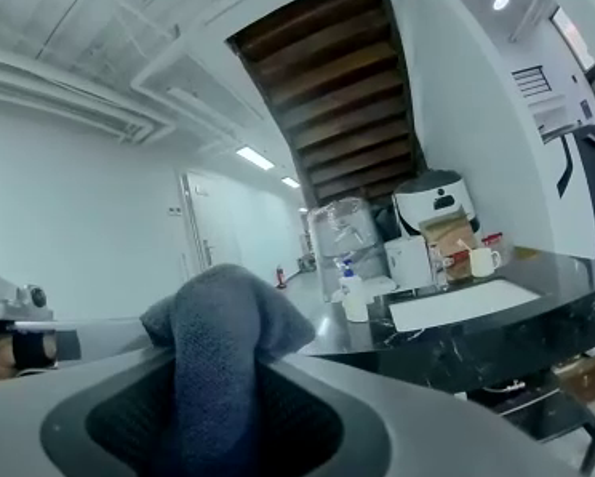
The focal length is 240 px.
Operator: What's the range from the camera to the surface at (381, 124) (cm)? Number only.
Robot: 242.6
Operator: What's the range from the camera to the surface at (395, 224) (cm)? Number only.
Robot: 224.3
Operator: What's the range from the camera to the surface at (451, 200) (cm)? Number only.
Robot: 171.3
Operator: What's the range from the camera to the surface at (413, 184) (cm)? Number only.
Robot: 183.3
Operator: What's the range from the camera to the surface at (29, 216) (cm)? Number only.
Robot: 94.6
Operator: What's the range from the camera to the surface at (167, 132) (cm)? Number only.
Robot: 202.8
